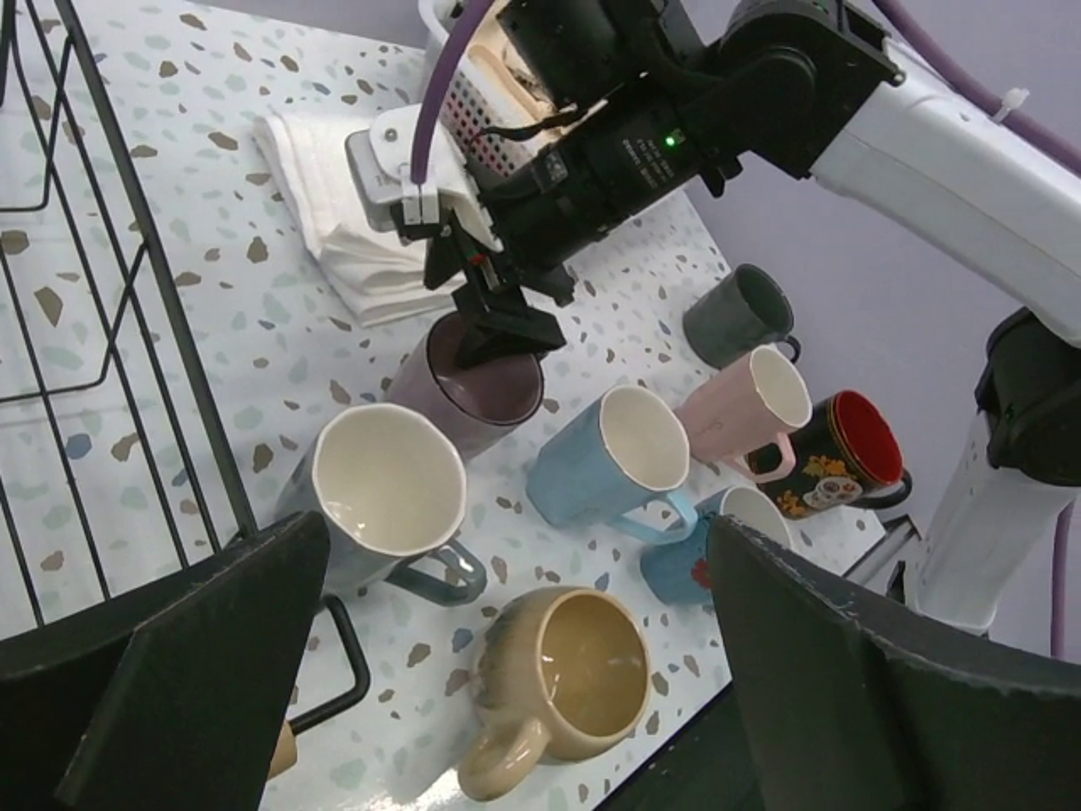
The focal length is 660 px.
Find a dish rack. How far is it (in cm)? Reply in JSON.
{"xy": [122, 485], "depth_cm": 36.1}
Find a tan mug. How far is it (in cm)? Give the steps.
Location: (561, 683)
Edges: (478, 710), (643, 640)
Size in pixels = √((643 - 478)² + (710 - 640)²) = 179 px
Physical size ≈ 10.8 cm
Depth = focal length · physical size / size in pixels = 660 · 10.8 / 179 = 39.8 cm
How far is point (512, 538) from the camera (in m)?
0.495
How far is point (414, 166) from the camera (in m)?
0.292
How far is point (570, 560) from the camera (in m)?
0.516
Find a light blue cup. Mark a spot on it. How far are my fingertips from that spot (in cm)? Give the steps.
Where the fingertips would meet: pixel (514, 519), depth ≈ 14.8 cm
Light blue cup: pixel (583, 482), depth ≈ 46.0 cm
Ahead = object depth - fingertip depth = 46.0 - 14.8 = 31.2 cm
Right of the fingertips ≈ 3.1 cm
Down from the fingertips ≈ 2.5 cm
Straight-line distance = √(ahead² + right² + down²) = √(31.2² + 3.1² + 2.5²) = 31.5 cm
